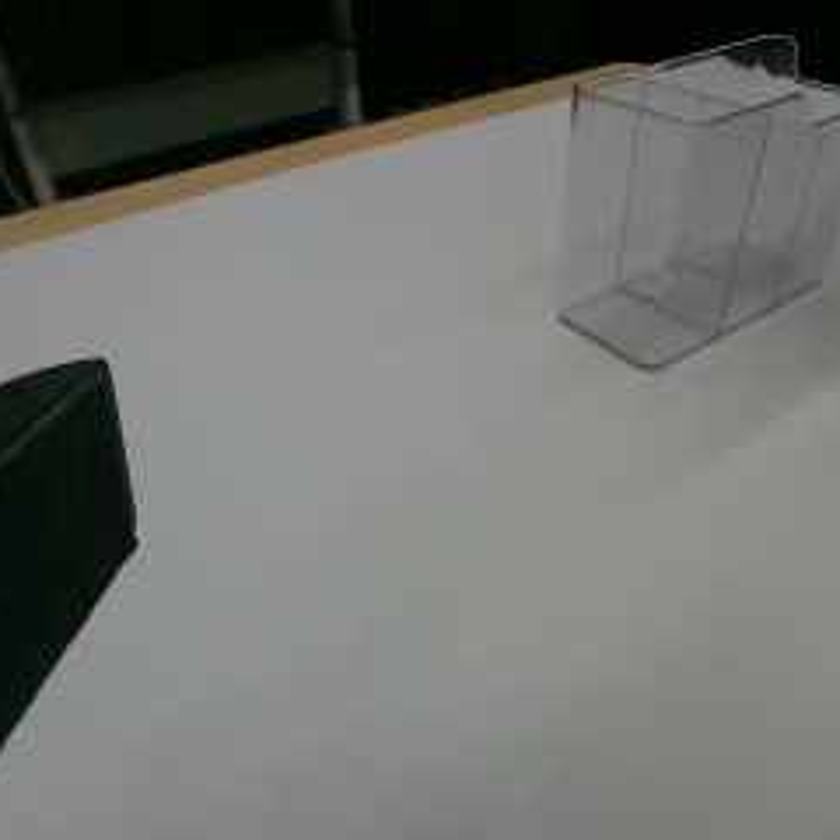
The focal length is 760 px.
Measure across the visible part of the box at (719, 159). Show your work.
Actual size ≈ 12.4 cm
Edge pixels: (707, 341), (728, 48)
Size in the image = √((728 - 707)² + (341 - 48)²) = 294 px
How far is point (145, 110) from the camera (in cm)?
166.0
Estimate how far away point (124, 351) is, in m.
0.35
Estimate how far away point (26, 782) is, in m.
0.19
